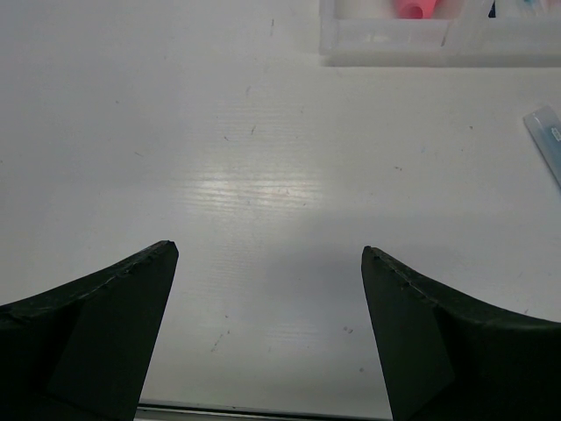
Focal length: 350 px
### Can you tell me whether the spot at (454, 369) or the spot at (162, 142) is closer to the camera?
The spot at (454, 369)

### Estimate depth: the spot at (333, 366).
328 mm

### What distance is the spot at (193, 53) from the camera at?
336 mm

